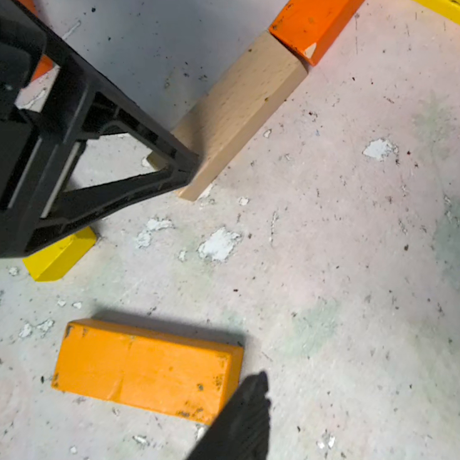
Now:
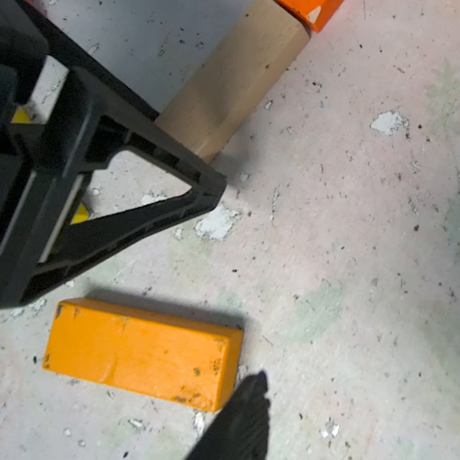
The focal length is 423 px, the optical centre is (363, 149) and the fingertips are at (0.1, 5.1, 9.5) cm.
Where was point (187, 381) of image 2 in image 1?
[191, 396]
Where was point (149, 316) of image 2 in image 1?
[154, 335]
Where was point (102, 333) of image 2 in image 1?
[109, 351]
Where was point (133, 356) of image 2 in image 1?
[139, 373]
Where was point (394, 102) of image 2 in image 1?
[384, 130]
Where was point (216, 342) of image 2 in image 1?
[219, 358]
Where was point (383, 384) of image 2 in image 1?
[377, 396]
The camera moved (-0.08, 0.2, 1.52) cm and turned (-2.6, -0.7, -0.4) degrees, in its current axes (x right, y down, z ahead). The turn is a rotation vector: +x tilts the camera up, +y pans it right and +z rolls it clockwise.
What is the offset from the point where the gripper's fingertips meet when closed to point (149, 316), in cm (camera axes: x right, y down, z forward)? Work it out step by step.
Match in image 1: (154, 335)
Lens distortion: small
With the camera's turn undone = (154, 335) rotated by (2.6, 0.7, 0.4) degrees = (163, 310)
Disparity in x = 163 - 149 = 14 px
Pixels from centre = 163 - 363 = -200 px
Depth = (focal length * move right - pixels from centre * move ahead) / disparity = (423 * (-0.08) - (-200) * 1.52) / 14 = (-33.84 - (-304)) / 14 = 270.16 / 14 = 19.3 cm
Right of the camera ~ -9.8 cm
Down from the camera ~ 7.1 cm
From the fingertips = (right, down, depth) - fingertips = (-9.8, 7.1, 19.3) - (0.1, 5.1, 9.5) = (-9.9, 2.0, 9.8) cm
Is that point where the fingertips would close? no
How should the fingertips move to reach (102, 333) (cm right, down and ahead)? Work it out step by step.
Match in image 1: (109, 351)
Lens distortion: small
With the camera's turn undone = (109, 351) rotated by (2.6, 0.7, 0.4) degrees = (120, 325)
Disparity in x = 120 - 102 = 18 px
Pixels from centre = 120 - 363 = -243 px
Depth = (focal length * move right - pixels from centre * move ahead) / disparity = (423 * (-0.08) - (-243) * 1.52) / 18 = (-33.84 - (-369.36)) / 18 = 335.52 / 18 = 18.6 cm
Right of the camera ~ -11.5 cm
Down from the camera ~ 7.5 cm
From the fingertips = (right, down, depth) - fingertips = (-11.5, 7.5, 18.6) - (0.1, 5.1, 9.5) = (-11.6, 2.4, 9.1) cm
Is that point where the fingertips would close? no
